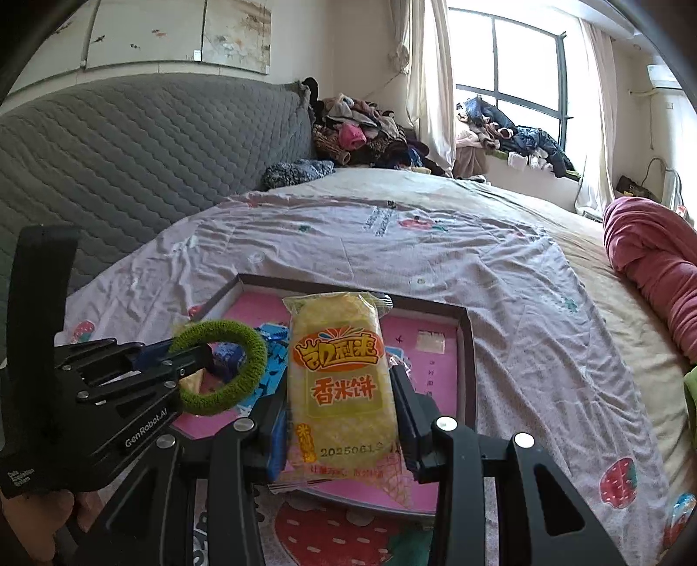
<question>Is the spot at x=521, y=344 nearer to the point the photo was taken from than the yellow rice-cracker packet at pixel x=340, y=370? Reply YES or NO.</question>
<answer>NO.</answer>
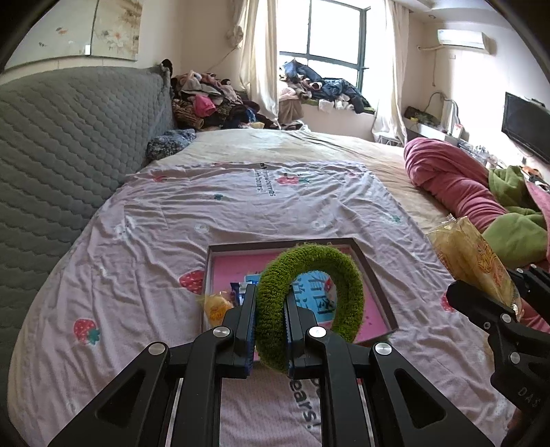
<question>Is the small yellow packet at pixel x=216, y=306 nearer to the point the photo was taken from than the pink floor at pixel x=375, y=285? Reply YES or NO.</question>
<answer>YES.</answer>
